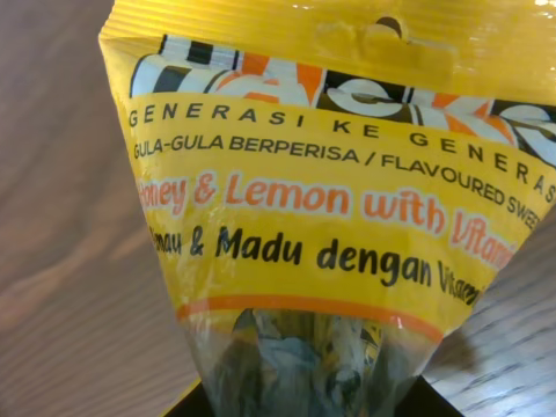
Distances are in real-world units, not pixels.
The spot at (264, 304) from the spot at (313, 58), distance? Roughly is fine. -> 7 centimeters.
Work out whether the spot at (121, 202) or the spot at (313, 58) is the more distant one. -> The spot at (121, 202).
Distance from camera: which is greater, the spot at (211, 356) or the spot at (96, 154)? -> The spot at (96, 154).
please estimate depth for the spot at (122, 297)
Roughly is fine. -> 16 centimeters.
In this picture, how far from the camera is the spot at (264, 304)? Roughly is fine. -> 6 centimeters.
Tell me how far it is between the spot at (122, 297) and the spot at (96, 154). Roughly is fine. -> 6 centimeters.
Estimate the distance between the camera and the spot at (344, 315). Roughly is fine. -> 6 centimeters.
